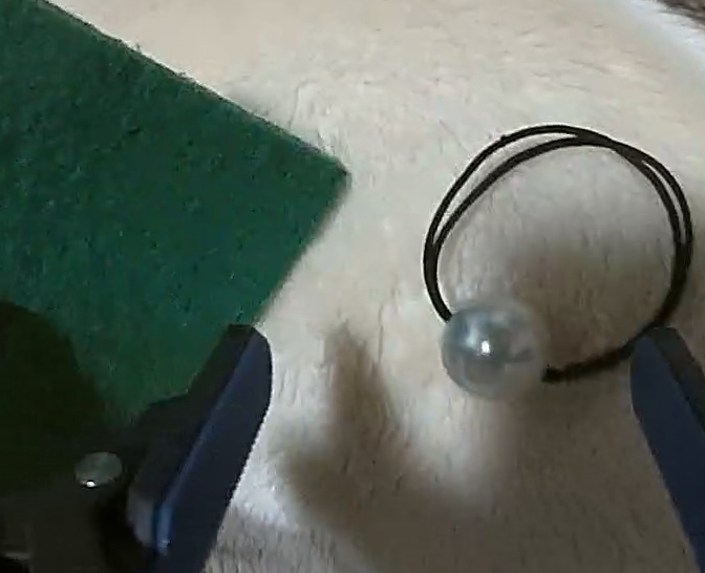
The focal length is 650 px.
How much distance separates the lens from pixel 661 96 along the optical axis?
132 mm

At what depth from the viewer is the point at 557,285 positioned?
0.14 m

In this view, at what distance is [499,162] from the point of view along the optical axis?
0.472 feet

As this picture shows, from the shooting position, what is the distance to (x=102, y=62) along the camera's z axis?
0.12 metres

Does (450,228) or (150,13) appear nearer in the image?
(450,228)

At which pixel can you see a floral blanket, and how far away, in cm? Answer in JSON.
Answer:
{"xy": [558, 63], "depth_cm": 14.3}

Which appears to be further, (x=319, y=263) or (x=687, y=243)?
(x=319, y=263)

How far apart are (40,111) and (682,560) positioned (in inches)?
6.36

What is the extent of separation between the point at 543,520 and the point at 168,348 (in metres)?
0.09

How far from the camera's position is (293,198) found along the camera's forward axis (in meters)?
0.15

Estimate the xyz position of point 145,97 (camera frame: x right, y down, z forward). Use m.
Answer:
(-0.043, -0.037, 0.125)

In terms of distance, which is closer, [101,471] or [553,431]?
[101,471]

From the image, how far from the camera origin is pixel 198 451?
86mm

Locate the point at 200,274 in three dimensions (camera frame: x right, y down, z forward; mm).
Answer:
(-35, -2, 148)

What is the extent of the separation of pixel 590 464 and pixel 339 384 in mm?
62

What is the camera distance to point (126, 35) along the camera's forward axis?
206mm

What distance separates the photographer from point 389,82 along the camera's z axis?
0.520 ft

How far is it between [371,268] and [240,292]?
32mm
